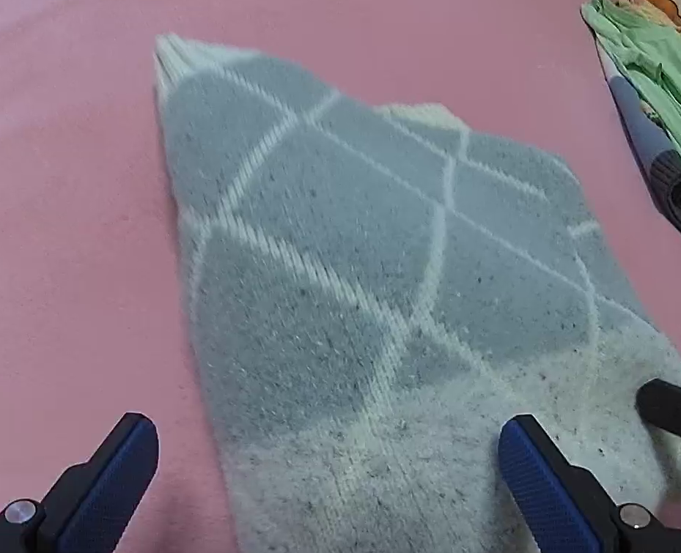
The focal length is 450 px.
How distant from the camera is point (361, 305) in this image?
159mm

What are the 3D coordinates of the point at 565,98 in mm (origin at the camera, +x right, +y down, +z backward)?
(248, -198, -426)

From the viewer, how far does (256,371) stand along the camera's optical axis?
147 millimetres

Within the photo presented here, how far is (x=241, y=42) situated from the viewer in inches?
11.60

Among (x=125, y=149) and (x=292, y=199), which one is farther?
(x=125, y=149)

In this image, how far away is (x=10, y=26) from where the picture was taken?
0.24 metres

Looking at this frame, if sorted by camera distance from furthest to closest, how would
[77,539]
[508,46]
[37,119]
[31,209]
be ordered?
[508,46] > [37,119] > [31,209] > [77,539]

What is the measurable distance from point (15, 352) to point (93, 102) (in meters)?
0.16

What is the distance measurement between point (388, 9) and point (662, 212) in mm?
360

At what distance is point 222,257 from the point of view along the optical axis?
163mm

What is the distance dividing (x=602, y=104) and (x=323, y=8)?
14.16 inches

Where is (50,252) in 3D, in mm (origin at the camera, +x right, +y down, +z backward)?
(-135, -13, -180)

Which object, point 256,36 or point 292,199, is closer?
point 292,199

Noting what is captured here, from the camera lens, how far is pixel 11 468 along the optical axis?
13.4cm

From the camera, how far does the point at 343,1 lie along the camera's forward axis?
0.37 m

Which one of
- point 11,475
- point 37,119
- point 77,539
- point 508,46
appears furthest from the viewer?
point 508,46

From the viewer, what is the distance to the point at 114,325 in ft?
0.58

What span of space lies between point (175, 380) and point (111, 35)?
25.7 cm

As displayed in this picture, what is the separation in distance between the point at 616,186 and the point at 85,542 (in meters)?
0.47

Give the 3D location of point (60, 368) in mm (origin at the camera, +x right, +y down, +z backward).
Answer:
(-117, 37, -160)

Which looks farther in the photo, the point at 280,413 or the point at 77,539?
the point at 280,413

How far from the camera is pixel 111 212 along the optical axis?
7.87 inches

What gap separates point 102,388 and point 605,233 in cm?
37.5
